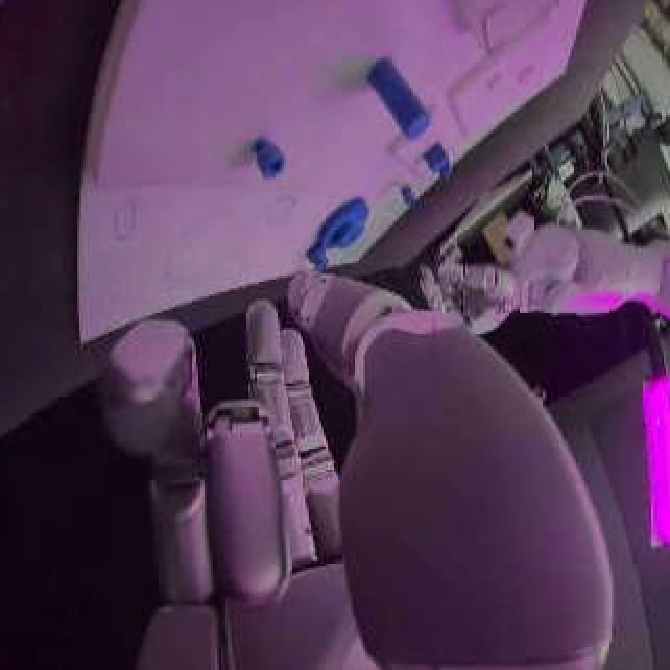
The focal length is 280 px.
[request] Looking at this photo, what's the depth of the spot at (501, 109)?
[reply] It's roughly 26.2 cm from the lens.
[request] Which of the spot at (295, 199) or the spot at (332, 211) is the shorter distance from the camera?
[reply] The spot at (295, 199), by the look of it.
[request] Let me check the distance from the spot at (351, 226) to the spot at (301, 132).
[reply] It comes to 14.1 cm.
[request] Estimate the extra distance from the camera to the spot at (351, 226) compared with the spot at (301, 132).
[reply] I'd say 13.6 cm.
[request] Find which of the spot at (424, 193) and the spot at (284, 243) lies farther from the camera.
[reply] The spot at (424, 193).
